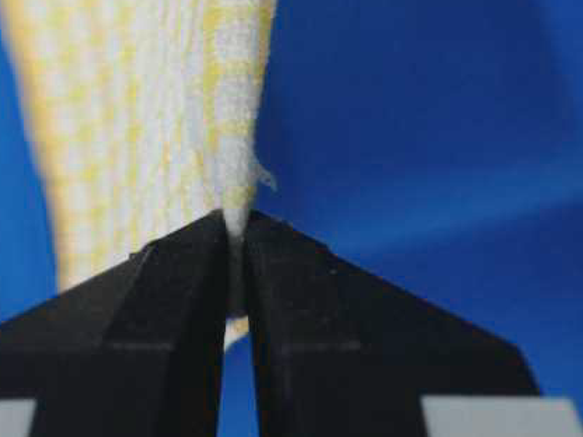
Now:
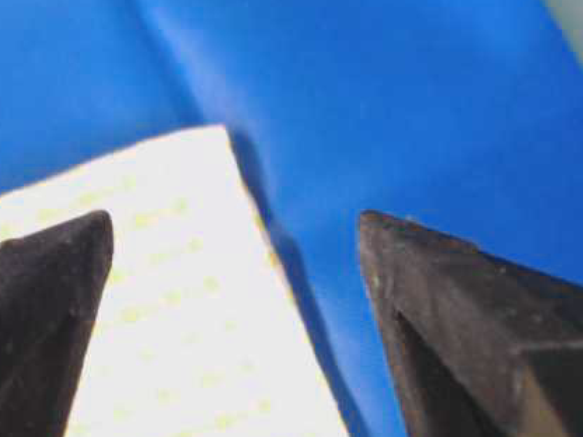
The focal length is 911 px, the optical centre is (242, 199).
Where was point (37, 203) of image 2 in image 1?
out of view
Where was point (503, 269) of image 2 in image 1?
on the gripper
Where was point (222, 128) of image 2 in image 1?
out of view
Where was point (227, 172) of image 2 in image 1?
out of view
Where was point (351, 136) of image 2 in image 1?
out of view
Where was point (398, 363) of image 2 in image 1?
on the gripper
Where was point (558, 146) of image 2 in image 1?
out of view
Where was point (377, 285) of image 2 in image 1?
on the gripper
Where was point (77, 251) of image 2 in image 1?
on the gripper
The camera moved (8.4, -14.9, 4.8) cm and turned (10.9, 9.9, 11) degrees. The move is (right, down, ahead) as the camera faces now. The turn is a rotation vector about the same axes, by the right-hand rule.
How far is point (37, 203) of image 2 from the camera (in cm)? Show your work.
Same point in image 1: out of view, so can't triangulate
Depth ≈ 29.8 cm
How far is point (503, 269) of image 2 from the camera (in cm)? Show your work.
Same point in image 1: it moves with the camera, so can't triangulate
Depth ≈ 11.6 cm
